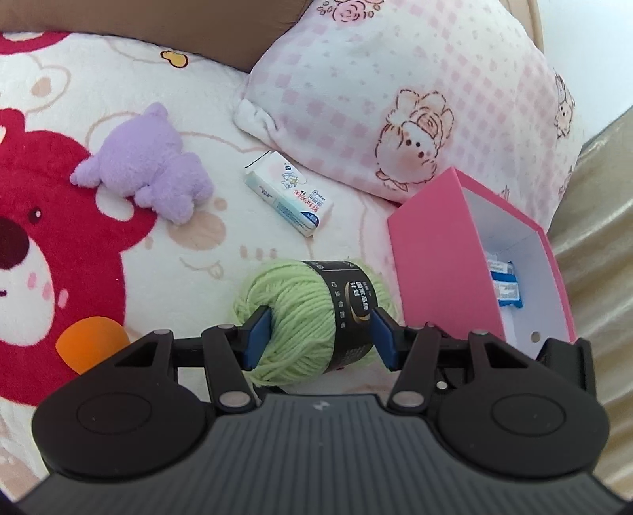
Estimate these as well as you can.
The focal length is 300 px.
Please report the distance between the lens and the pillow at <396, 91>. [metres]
0.296 metres
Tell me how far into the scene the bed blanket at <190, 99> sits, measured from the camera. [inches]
10.5 inches
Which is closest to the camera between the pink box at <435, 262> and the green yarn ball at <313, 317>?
the green yarn ball
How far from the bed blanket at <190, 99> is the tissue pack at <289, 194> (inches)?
6.2 inches
